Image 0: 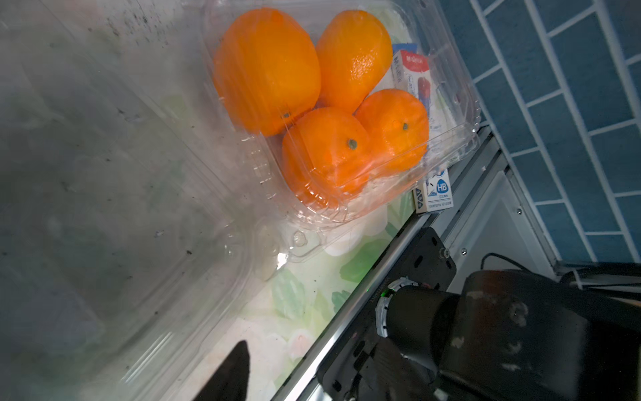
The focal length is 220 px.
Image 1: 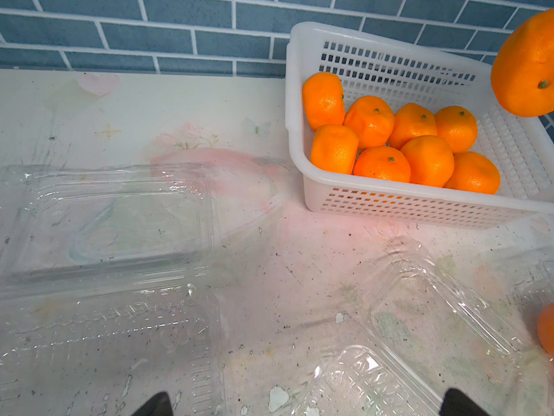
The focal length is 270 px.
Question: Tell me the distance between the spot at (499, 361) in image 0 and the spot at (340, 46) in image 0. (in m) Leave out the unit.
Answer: 0.206

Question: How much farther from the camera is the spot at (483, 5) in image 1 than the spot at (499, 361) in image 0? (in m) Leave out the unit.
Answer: 0.378

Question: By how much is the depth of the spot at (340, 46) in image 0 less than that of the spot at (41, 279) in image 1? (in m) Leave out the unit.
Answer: 0.126

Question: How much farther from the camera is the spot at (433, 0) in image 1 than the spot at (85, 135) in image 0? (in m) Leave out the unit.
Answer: 0.334

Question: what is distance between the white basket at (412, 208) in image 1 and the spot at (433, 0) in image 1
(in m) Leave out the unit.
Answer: 0.372

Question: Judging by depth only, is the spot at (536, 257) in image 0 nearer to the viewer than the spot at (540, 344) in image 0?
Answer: no

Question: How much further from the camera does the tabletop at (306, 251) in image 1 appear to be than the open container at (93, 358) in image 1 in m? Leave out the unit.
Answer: 0.077

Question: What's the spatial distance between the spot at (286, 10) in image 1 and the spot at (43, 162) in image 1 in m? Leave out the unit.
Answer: 0.385

